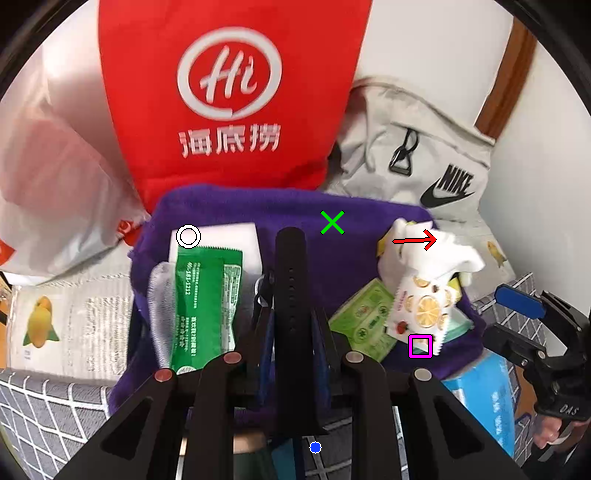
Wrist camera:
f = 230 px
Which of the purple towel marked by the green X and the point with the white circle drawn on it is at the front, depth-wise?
The point with the white circle drawn on it
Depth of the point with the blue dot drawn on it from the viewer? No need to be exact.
About 5 inches
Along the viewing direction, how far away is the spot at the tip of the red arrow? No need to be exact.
About 7 inches
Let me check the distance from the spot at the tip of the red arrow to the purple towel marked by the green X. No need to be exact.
About 5 inches
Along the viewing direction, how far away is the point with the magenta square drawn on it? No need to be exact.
About 7 inches
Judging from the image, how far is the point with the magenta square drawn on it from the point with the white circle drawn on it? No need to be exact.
About 9 inches
